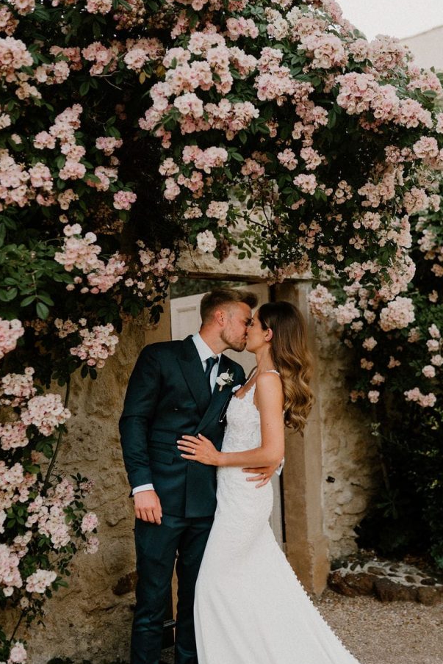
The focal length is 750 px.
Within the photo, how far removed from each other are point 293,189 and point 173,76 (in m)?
0.76

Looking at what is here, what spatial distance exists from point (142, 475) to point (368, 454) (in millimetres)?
3295

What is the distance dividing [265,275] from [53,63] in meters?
2.67

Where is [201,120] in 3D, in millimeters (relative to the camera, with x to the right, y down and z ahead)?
(-74, -797, 2829)

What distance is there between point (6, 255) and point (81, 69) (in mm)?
861

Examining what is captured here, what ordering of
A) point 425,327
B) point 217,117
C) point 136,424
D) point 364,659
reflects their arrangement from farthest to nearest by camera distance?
point 425,327 → point 364,659 → point 136,424 → point 217,117

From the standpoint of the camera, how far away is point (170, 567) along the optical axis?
11.2ft

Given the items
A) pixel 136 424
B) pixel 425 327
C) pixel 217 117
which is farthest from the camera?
pixel 425 327

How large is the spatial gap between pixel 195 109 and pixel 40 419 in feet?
4.27

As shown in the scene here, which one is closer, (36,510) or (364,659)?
(36,510)

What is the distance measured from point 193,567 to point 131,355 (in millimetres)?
1258

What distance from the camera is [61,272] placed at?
274cm

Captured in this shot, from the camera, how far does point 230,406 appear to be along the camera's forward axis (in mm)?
3572

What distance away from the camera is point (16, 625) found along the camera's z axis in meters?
3.43

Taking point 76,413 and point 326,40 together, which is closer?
point 326,40

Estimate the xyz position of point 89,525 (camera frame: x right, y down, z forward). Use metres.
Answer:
(-0.58, 0.85, 3.28)

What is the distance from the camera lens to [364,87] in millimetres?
2901

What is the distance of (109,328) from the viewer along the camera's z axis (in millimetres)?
3080

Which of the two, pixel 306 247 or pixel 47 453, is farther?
pixel 306 247

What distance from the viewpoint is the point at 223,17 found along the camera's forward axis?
9.95ft

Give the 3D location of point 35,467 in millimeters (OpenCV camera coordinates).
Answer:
(-748, 546, 3011)

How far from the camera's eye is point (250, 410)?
352cm

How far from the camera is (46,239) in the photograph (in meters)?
3.00
